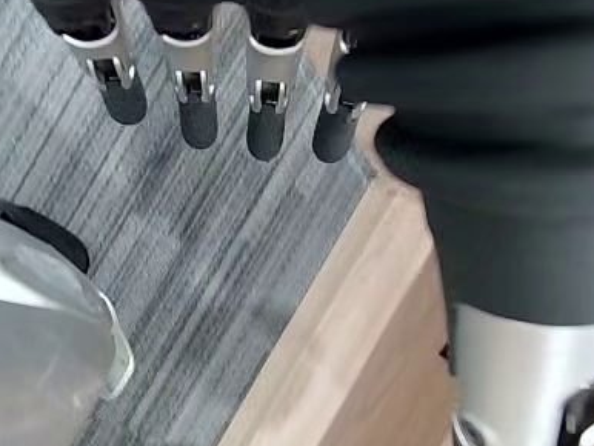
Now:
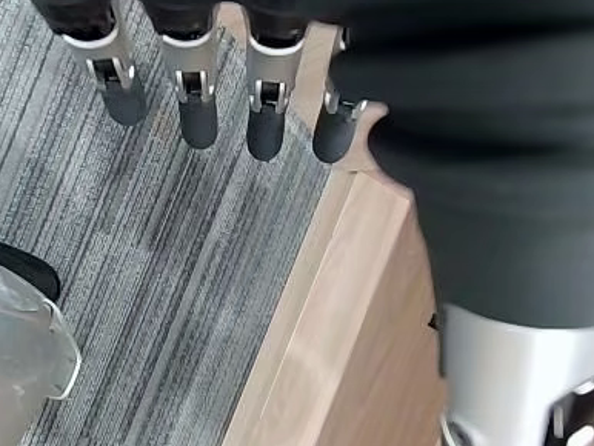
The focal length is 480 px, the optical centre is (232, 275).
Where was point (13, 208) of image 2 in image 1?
[54, 179]
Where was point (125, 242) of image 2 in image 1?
[158, 228]
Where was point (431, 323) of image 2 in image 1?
[442, 352]
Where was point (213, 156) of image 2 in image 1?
hidden
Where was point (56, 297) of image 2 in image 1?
[83, 274]
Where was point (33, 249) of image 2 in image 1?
[68, 223]
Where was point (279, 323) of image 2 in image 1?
[295, 331]
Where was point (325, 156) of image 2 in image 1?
on the gripper
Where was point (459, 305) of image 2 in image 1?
on the gripper
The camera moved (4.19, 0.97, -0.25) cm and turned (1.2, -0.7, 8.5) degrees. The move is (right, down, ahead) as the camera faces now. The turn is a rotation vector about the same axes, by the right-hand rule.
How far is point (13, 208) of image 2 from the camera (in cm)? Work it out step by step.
Match in image 1: (54, 179)
Lens distortion: small
Without the rotation = (54, 179) rotated by (-1.2, 0.7, -8.5) degrees = (50, 216)
Disparity in x = 50 - 13 = 37 px
Pixels from centre = 50 - 232 = -182 px
Depth = (focal length × move right - pixels from centre × move ahead) / disparity = (480 × 4.19 - (-182) × (-0.25)) / 37 = (2011.2 - 45.5) / 37 = 1965.7 / 37 = 53.1 cm
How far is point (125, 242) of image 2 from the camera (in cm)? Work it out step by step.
Match in image 1: (158, 228)
Lens distortion: small
Without the rotation = (158, 228) rotated by (-1.2, 0.7, -8.5) degrees = (159, 249)
Disparity in x = 159 - 125 = 34 px
Pixels from centre = 159 - 232 = -73 px
Depth = (focal length × move right - pixels from centre × move ahead) / disparity = (480 × 4.19 - (-73) × (-0.25)) / 34 = (2011.2 - 18.25) / 34 = 1992.95 / 34 = 58.6 cm
